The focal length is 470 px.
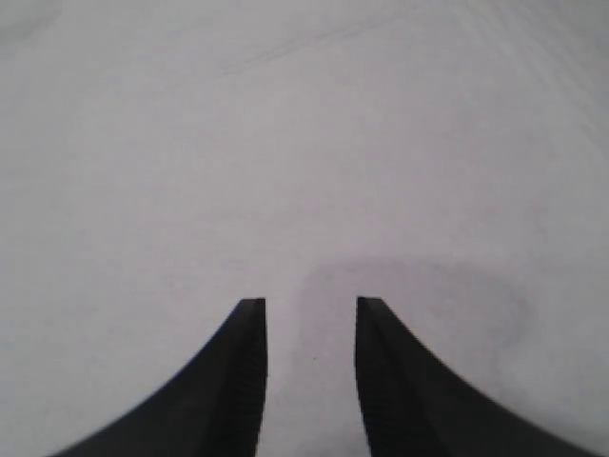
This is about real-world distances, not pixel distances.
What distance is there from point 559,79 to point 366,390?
0.648 ft

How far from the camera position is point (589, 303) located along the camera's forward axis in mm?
173

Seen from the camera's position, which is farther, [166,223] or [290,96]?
[290,96]

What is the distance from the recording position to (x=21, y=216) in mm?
257

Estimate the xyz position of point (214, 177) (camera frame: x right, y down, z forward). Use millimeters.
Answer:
(-47, -16, 244)

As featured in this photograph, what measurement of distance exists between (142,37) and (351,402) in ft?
0.897

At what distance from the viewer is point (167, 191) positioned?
0.245m

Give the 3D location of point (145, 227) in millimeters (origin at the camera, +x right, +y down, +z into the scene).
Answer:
(-80, 9, 235)

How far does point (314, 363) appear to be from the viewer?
181 mm

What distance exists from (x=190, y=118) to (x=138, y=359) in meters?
0.137

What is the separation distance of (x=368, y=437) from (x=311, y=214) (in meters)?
0.124

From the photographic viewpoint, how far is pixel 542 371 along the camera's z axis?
164 millimetres

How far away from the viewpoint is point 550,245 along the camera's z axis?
188mm

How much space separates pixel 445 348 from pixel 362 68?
15.9cm

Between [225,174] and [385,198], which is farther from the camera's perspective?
[225,174]

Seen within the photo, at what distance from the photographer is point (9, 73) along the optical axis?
33.3 centimetres

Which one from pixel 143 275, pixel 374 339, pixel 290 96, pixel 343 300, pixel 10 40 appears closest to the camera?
pixel 374 339

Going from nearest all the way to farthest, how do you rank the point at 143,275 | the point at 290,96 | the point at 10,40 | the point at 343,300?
the point at 343,300, the point at 143,275, the point at 290,96, the point at 10,40

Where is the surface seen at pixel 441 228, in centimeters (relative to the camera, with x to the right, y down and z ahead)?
(5.8, 0.8, 20.1)

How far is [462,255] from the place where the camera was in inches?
7.59

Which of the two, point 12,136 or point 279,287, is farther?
point 12,136

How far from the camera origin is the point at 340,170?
22.9 centimetres

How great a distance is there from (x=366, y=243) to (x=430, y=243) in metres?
0.027
